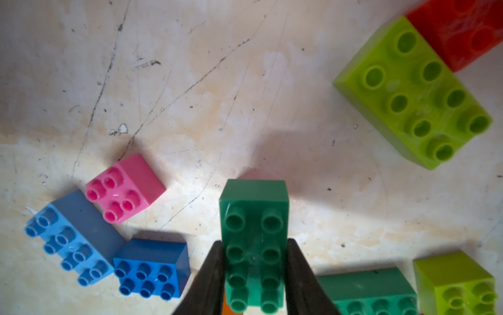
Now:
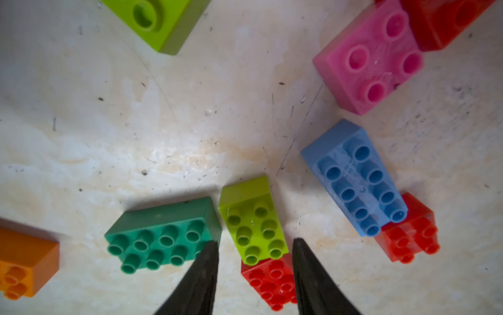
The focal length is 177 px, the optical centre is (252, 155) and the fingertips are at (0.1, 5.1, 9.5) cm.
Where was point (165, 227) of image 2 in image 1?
[376, 301]
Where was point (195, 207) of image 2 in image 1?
[390, 278]
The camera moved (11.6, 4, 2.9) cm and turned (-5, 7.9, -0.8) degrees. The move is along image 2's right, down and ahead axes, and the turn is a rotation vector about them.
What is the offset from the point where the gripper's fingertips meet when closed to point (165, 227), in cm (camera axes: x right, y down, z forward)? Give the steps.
Match in image 1: (376, 301)
Lens distortion: small
Corrected for the turn = (376, 301) rotated by (5, -7.9, 0.8) degrees = (335, 268)
Parallax in x = 335 − 165 = 170 px
Pixels from centre = 335 − 252 = 83 px
Depth = (focal length × move right − pixels from centre × move ahead) ÷ parallax = (177 × 11.6 − 83 × 2.9) ÷ 170 = (2053.2 − 240.7) ÷ 170 = 1812.5 ÷ 170 = 10.7 cm
Right of the camera ≈ -5.3 cm
Down from the camera ≈ 4.1 cm
From the fingertips = (right, down, depth) − fingertips = (-5.3, 4.1, 10.7) − (0.1, 5.1, 9.5) = (-5.4, -1.0, 1.2) cm
Between the fingers? no
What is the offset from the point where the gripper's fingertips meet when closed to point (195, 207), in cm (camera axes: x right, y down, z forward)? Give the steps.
Match in image 1: (390, 278)
Lens distortion: small
Corrected for the turn = (390, 278) rotated by (5, -7.9, 0.8) degrees = (347, 249)
Parallax in x = 347 − 195 = 152 px
Pixels from centre = 347 − 252 = 95 px
Depth = (focal length × move right − pixels from centre × move ahead) ÷ parallax = (177 × 11.6 − 95 × 2.9) ÷ 152 = (2053.2 − 275.5) ÷ 152 = 1777.7 ÷ 152 = 11.7 cm
Right of the camera ≈ -3.8 cm
Down from the camera ≈ 3.2 cm
From the fingertips = (right, down, depth) − fingertips = (-3.8, 3.2, 11.7) − (0.1, 5.1, 9.5) = (-3.9, -1.9, 2.2) cm
Between the fingers? no
